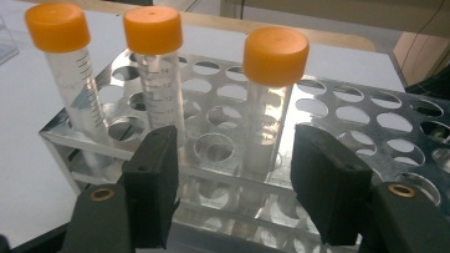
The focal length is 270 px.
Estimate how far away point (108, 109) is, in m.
0.148
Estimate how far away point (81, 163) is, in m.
0.158
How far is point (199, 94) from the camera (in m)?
0.161
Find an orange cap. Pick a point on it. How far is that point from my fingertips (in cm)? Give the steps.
Where the fingertips would meet: pixel (237, 165), depth ≈ 11.2 cm
Orange cap: pixel (56, 21), depth ≈ 9.7 cm
Forward = object depth − fingertip depth = 9.7 − 11.2 = -1.5 cm
Right of the fingertips ≈ -6.7 cm
Down from the fingertips ≈ -5.3 cm
Straight-line distance = √(forward² + right² + down²) = √((-1.5)² + (-6.7)² + (-5.3)²) = 8.7 cm
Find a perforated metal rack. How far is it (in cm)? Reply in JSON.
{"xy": [410, 133], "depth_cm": 14.7}
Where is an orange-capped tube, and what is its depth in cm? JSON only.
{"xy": [151, 21], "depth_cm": 9.2}
